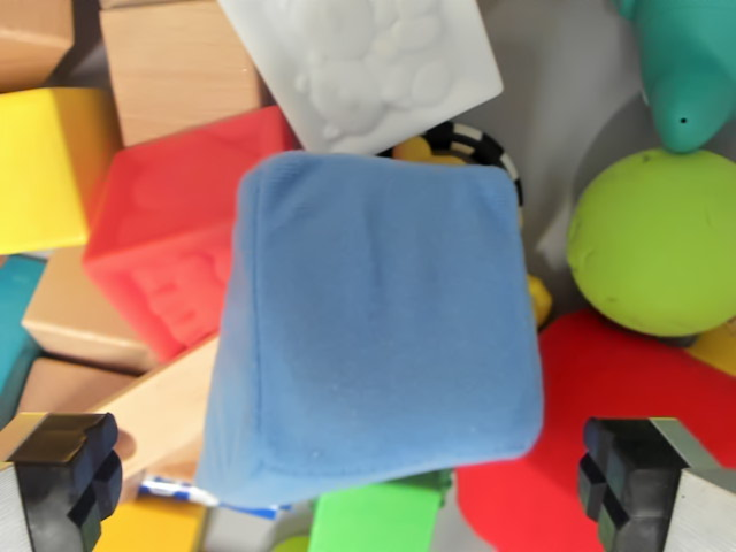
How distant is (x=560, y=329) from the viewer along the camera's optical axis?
20.4 centimetres

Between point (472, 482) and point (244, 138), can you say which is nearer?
point (244, 138)

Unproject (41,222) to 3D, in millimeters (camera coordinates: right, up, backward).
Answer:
(-99, 16, -173)

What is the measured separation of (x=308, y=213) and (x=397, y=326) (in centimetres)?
3.2

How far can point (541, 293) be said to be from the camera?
0.212 metres

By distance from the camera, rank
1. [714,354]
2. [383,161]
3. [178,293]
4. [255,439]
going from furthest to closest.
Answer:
[714,354], [178,293], [383,161], [255,439]

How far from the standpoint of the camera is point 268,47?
0.145 meters

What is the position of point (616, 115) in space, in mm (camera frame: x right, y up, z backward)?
(85, 58, -208)

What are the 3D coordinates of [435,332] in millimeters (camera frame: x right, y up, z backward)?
(13, -12, -131)

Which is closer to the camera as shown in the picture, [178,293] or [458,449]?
[458,449]

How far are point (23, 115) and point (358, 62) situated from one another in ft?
0.316

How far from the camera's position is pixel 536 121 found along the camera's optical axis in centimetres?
20.9

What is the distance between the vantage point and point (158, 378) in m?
0.175

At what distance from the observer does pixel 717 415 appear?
0.169m

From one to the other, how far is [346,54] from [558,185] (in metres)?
0.103

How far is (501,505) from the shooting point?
0.647 feet

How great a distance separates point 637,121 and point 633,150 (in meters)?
0.010

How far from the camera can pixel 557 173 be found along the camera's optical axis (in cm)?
21.4

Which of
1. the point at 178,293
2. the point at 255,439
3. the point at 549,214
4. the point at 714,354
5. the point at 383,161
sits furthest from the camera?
the point at 549,214

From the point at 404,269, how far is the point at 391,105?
0.163 ft

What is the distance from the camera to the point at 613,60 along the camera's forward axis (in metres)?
0.202

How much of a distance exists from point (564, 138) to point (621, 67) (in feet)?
0.097

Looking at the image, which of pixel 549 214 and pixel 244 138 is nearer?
pixel 244 138
